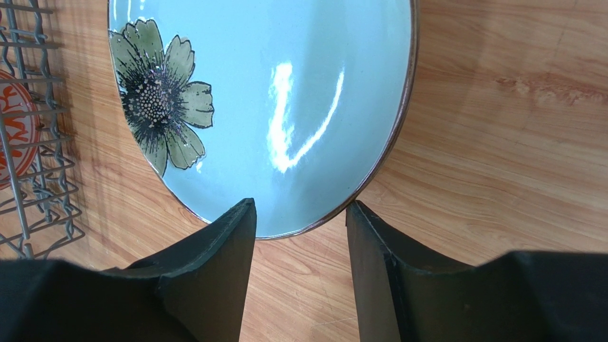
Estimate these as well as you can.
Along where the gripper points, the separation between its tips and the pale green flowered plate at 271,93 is 0.06 metres.
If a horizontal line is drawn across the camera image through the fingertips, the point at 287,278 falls below it.
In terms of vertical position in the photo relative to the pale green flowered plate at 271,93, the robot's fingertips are further down.
